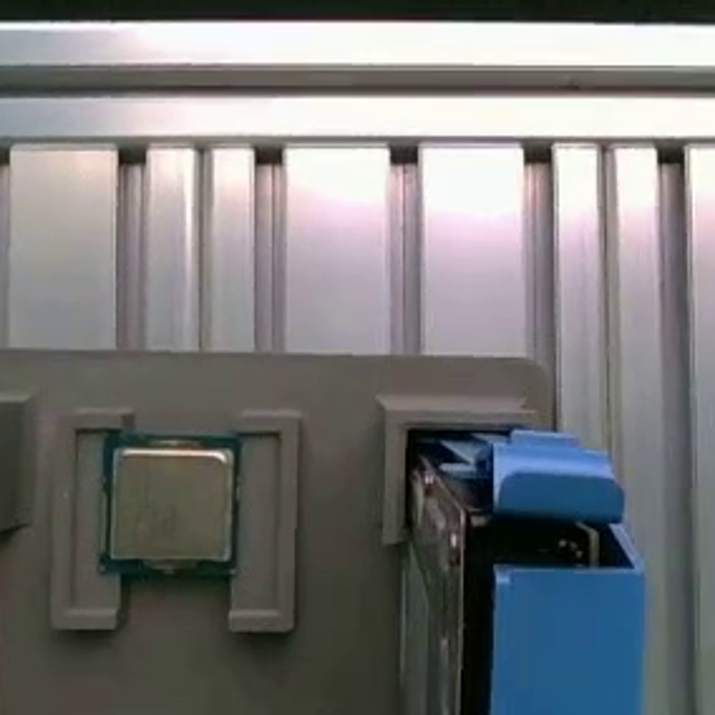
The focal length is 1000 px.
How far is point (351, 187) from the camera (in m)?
0.29
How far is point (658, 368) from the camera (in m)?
0.29
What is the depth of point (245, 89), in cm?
29.0
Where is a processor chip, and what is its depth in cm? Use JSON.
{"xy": [167, 484], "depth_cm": 26.3}
